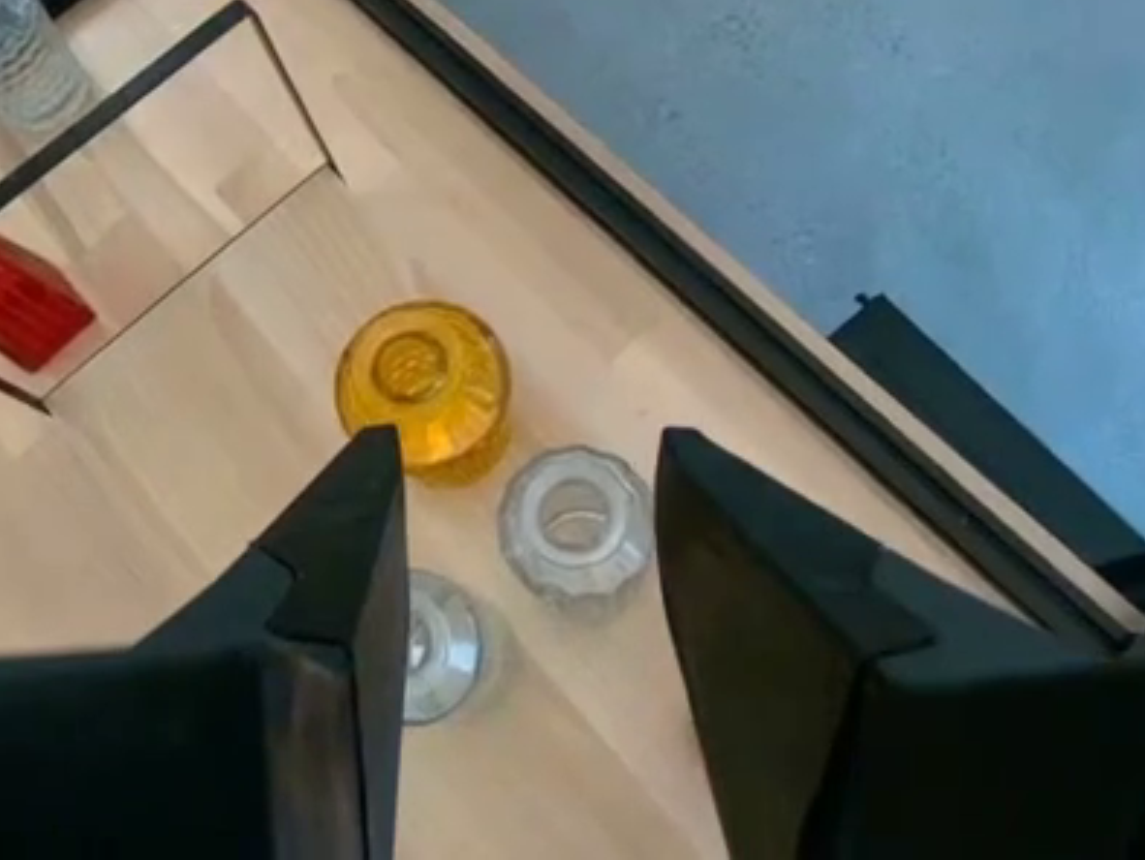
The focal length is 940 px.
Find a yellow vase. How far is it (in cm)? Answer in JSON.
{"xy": [425, 376], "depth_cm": 36.8}
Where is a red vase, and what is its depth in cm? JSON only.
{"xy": [18, 306], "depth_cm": 51.7}
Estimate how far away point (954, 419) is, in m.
0.748
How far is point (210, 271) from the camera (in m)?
0.507
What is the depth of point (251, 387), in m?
0.483
